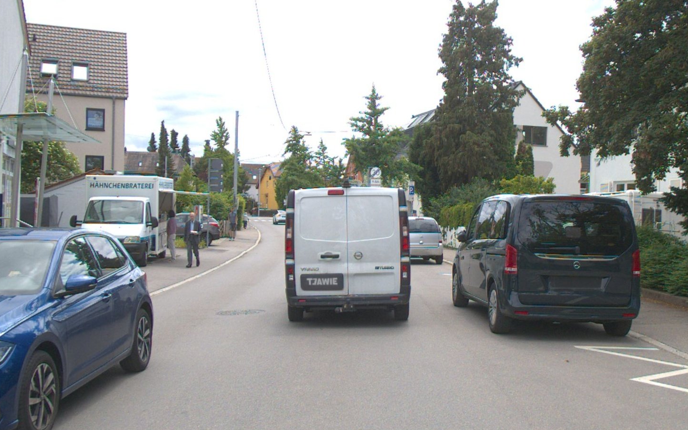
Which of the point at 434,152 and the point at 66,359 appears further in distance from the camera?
the point at 434,152

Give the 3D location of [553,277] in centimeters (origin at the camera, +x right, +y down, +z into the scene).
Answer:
(270, 77, 978)

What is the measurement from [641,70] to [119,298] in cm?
1440

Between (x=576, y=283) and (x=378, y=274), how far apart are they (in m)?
2.68

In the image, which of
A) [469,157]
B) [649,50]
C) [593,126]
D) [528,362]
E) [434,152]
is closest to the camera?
[528,362]

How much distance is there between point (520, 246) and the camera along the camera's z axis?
977 cm

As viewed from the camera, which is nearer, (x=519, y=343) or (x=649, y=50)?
(x=519, y=343)

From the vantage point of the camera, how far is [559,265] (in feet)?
31.9

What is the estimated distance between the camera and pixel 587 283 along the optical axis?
9766mm

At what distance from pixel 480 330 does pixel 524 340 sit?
2.83 ft

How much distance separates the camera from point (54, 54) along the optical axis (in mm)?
49786

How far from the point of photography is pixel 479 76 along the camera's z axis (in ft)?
147

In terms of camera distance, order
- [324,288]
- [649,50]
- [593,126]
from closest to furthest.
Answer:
[324,288] < [649,50] < [593,126]

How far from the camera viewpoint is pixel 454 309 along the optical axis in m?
13.0

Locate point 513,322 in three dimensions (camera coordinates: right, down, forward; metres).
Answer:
(2.26, 1.36, 10.12)

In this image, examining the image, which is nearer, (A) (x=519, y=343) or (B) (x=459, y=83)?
(A) (x=519, y=343)

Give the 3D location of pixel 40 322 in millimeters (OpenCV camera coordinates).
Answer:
(-2210, 748, 5701)

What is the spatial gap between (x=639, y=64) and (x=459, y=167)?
3065cm

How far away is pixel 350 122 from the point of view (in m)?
42.4

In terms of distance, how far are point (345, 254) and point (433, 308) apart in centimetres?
301

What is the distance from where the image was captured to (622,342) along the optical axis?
9551 millimetres

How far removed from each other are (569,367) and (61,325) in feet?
16.1

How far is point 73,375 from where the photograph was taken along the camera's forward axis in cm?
596
